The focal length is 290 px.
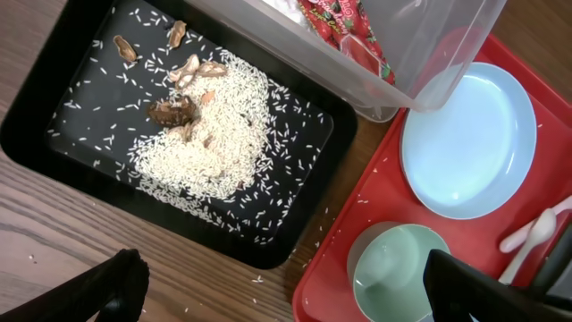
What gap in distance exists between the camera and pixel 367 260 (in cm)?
35.1

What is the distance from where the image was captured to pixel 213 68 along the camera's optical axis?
28.9 cm

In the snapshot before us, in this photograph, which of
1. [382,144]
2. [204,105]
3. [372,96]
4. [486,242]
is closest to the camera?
[372,96]

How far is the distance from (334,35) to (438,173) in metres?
0.210

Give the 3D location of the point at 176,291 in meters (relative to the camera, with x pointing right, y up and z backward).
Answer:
(-0.122, -0.142, -0.316)

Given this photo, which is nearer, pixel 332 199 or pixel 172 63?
pixel 172 63

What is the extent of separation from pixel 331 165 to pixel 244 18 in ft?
0.529

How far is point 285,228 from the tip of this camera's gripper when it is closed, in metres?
0.230

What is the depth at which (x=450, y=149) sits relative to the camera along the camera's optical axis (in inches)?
14.06

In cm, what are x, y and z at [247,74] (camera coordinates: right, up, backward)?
(-4.2, 9.0, -29.9)

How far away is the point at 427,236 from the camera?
0.336 meters

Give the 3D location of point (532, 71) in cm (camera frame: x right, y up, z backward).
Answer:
(30.1, 11.1, -35.2)

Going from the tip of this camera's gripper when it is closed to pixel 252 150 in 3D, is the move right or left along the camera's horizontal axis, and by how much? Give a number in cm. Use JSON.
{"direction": "left", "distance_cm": 3.6}

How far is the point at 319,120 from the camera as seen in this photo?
1.055 feet

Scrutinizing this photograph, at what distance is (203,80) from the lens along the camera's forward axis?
0.948 ft

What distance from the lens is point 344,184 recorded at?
340 mm

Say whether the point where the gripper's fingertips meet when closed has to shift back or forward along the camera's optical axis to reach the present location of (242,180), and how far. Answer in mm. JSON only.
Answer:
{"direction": "forward", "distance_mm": 216}

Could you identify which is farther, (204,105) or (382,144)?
(382,144)

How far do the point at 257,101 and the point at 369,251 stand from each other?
0.220m

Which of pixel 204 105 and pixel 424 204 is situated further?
pixel 424 204

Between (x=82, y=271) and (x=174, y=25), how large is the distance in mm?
264

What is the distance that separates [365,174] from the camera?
338mm

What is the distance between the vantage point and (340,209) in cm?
34.1

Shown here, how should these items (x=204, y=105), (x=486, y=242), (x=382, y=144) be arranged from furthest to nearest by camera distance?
(x=486, y=242), (x=382, y=144), (x=204, y=105)

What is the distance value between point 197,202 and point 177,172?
0.038 metres

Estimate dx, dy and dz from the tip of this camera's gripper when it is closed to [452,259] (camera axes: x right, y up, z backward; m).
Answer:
(0.048, 0.006, 0.013)

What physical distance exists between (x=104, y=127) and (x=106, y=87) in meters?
0.038
